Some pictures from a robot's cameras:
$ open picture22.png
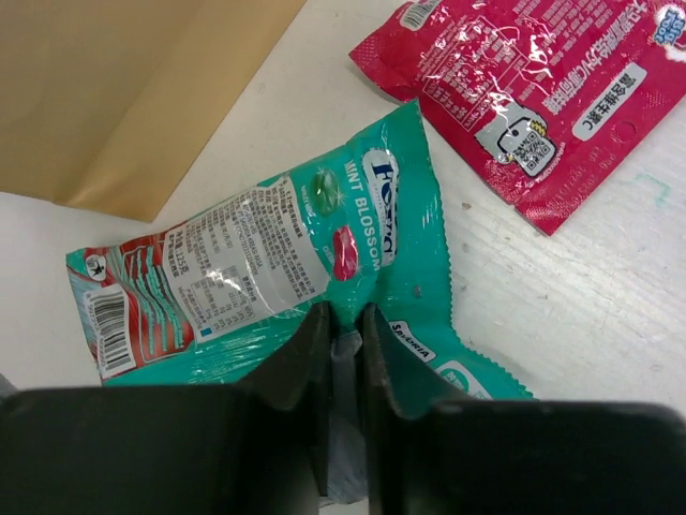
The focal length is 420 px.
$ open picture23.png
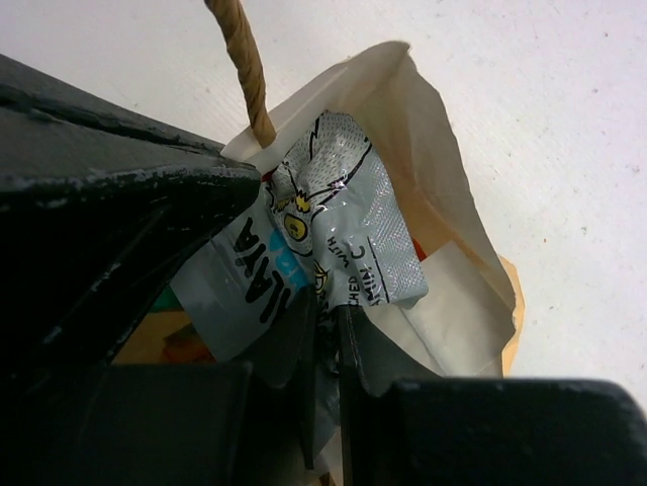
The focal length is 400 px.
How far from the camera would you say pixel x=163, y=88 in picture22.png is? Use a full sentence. The camera sees pixel x=163, y=88 in picture22.png at a depth of 154 mm.
